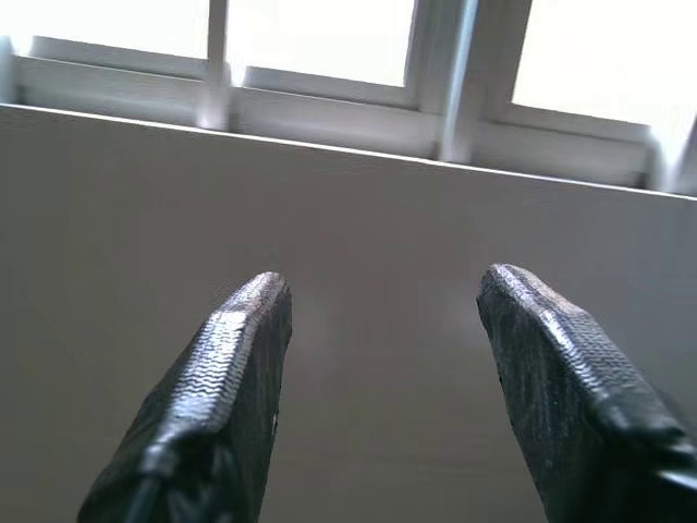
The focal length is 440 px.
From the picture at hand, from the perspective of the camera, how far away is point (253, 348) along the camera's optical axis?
0.227 ft

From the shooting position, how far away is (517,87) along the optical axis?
0.382 metres

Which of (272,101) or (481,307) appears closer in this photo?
(481,307)

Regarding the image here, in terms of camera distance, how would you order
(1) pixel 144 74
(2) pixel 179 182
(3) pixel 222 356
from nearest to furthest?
(3) pixel 222 356, (2) pixel 179 182, (1) pixel 144 74

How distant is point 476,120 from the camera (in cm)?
35.9

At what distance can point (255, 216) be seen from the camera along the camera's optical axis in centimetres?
29.6

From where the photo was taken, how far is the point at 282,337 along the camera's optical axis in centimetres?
9.7

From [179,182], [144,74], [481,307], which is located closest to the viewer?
[481,307]

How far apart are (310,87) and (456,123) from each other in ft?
0.413

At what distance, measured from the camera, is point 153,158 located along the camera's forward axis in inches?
11.19

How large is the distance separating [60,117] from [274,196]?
141 millimetres

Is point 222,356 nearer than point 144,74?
Yes

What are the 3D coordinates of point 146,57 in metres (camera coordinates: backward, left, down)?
(-0.357, 0.164, -0.162)

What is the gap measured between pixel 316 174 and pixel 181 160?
0.088 metres

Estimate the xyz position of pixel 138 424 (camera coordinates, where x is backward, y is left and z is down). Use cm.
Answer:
(-5.8, 2.8, 2.2)

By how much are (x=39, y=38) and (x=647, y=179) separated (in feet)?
1.757

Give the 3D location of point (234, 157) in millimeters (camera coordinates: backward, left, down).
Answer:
(-287, 74, -65)

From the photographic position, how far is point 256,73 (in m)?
0.363

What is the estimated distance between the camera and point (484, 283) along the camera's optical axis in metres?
0.101

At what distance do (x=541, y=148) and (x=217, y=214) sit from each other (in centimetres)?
28.8

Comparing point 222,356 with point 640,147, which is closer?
point 222,356

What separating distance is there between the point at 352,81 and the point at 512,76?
0.136 metres

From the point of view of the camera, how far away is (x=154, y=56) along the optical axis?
0.357 meters
